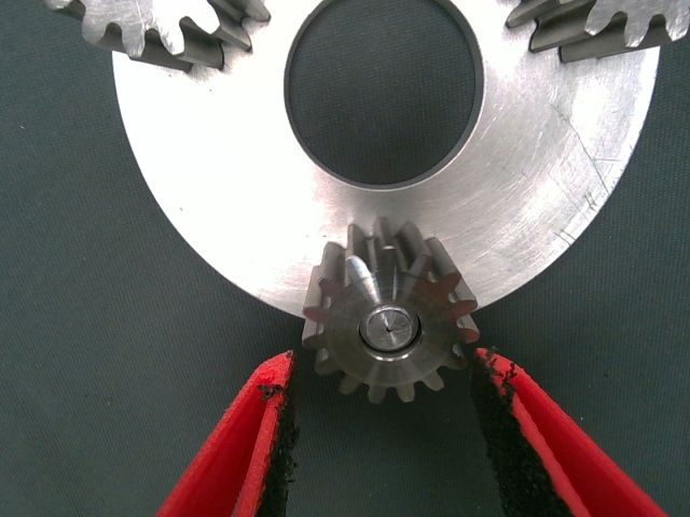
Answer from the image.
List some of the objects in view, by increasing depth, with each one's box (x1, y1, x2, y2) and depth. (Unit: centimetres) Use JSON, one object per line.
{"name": "silver metal gear", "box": [45, 0, 270, 71], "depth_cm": 7.6}
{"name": "silver metal gear", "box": [507, 0, 690, 62], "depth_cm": 7.6}
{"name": "silver metal gear", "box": [303, 219, 479, 403], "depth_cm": 9.2}

